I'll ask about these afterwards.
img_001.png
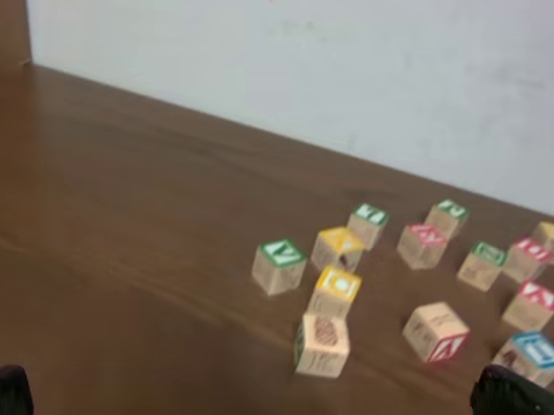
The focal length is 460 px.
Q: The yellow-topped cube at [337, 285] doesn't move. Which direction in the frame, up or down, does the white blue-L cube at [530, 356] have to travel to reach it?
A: Up
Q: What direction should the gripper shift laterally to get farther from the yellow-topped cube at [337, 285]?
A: Left
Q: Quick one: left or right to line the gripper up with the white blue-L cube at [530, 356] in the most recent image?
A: Right
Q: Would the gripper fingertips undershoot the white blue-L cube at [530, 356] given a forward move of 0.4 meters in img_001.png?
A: No
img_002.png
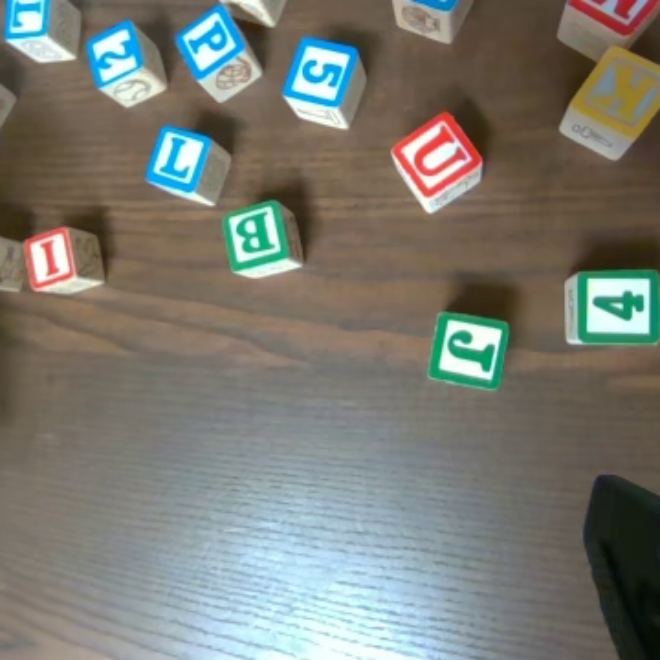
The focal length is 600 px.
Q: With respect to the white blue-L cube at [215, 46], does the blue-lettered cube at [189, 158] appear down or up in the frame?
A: Down
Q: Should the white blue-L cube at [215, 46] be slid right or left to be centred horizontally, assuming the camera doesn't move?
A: Right
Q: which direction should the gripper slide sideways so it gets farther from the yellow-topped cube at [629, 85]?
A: Left
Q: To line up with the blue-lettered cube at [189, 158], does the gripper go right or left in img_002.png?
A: Left
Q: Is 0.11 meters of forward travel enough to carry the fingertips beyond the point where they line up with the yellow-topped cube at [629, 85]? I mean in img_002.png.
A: No
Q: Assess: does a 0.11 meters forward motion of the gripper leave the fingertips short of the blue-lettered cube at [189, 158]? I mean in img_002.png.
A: Yes
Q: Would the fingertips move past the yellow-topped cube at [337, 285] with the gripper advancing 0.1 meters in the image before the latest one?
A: No
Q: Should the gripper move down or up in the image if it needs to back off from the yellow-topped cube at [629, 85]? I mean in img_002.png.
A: Down
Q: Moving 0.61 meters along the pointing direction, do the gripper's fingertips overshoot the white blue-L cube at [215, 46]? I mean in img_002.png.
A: Yes
